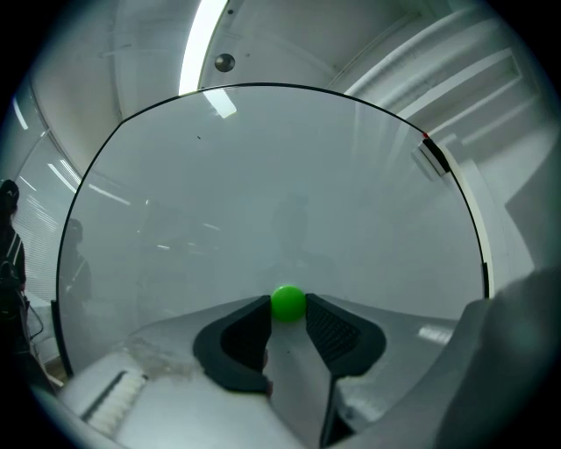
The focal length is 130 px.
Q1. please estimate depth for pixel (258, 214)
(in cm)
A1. Seen from the camera, pixel (258, 214) lies at a depth of 12.2 cm.

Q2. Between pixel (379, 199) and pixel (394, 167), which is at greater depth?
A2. For pixel (379, 199) versus pixel (394, 167), the deeper object is pixel (394, 167).

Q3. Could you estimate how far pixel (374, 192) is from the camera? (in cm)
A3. The camera is separated from pixel (374, 192) by 14.8 cm.

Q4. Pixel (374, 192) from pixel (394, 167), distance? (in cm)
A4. Measured point to point, pixel (374, 192) and pixel (394, 167) are 9.7 cm apart.

